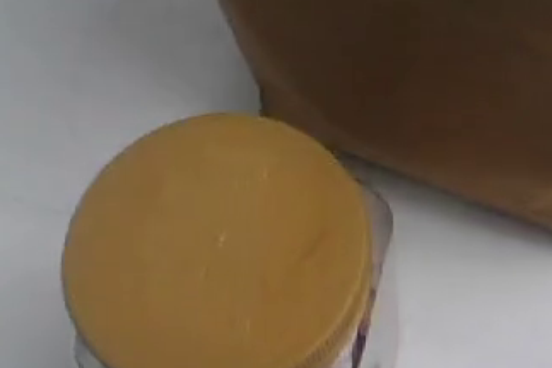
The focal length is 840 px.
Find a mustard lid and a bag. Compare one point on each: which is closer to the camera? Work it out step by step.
Mustard lid: at (217, 262), depth ≈ 25.2 cm
Bag: at (537, 52), depth ≈ 30.6 cm
Comparison: 25.2 < 30.6
Closer: mustard lid
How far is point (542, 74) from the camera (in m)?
0.314
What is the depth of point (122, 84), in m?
0.487
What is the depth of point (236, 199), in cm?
26.0
